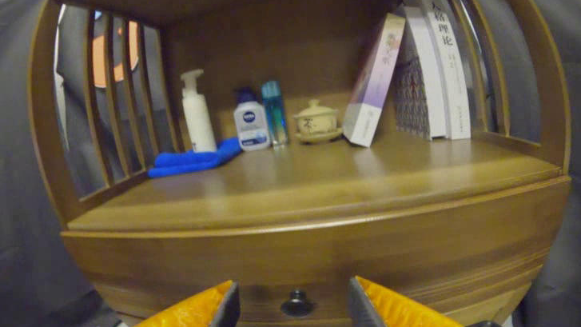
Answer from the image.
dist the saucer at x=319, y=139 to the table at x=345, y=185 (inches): 9
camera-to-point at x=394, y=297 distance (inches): 4
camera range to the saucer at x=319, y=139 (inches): 17
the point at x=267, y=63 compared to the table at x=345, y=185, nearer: table at x=345, y=185
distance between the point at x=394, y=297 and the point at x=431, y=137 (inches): 12
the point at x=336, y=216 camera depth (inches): 7
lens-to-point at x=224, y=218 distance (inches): 7
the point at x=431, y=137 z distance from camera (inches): 13
